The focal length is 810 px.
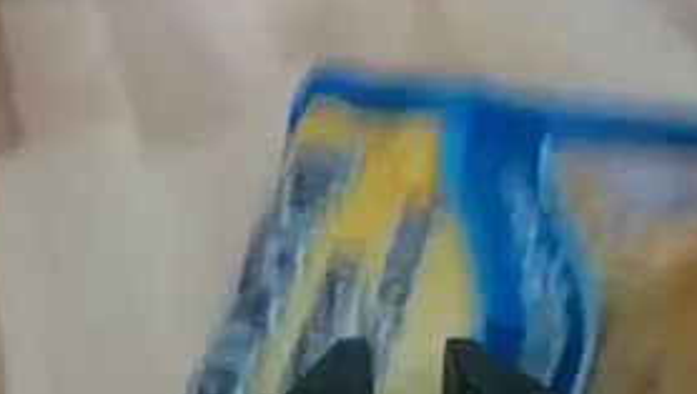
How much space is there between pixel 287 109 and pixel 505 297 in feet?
0.343

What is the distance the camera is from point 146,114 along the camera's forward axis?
0.220m

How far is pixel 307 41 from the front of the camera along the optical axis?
226 mm

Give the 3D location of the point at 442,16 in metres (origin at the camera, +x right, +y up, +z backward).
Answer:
(0.025, 0.049, -0.223)

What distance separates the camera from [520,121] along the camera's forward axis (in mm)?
145

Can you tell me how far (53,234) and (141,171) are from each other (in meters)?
0.027

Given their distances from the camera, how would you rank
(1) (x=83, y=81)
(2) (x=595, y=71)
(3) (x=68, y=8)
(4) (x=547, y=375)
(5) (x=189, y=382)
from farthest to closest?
(3) (x=68, y=8) > (1) (x=83, y=81) > (2) (x=595, y=71) > (5) (x=189, y=382) > (4) (x=547, y=375)

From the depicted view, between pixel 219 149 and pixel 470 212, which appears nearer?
pixel 470 212

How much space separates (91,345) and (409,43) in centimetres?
11.1

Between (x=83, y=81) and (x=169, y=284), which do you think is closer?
(x=169, y=284)

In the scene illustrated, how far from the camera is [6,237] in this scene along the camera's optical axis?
201 millimetres

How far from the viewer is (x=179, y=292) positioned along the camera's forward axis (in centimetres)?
18.2

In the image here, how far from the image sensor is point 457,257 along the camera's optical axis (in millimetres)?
127

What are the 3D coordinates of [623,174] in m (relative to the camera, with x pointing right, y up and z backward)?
(0.046, 0.004, -0.137)

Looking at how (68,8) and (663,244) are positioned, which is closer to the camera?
(663,244)

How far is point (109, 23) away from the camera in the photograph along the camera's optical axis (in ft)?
0.814

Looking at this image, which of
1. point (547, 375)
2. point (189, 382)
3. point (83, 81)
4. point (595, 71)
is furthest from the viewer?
point (83, 81)

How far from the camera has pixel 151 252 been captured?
19.0cm

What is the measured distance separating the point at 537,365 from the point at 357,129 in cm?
5.9

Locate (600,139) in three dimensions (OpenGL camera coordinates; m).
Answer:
(0.043, 0.010, -0.142)

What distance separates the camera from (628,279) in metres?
0.123

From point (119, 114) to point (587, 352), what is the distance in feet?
0.493

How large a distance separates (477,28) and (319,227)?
9.9 centimetres
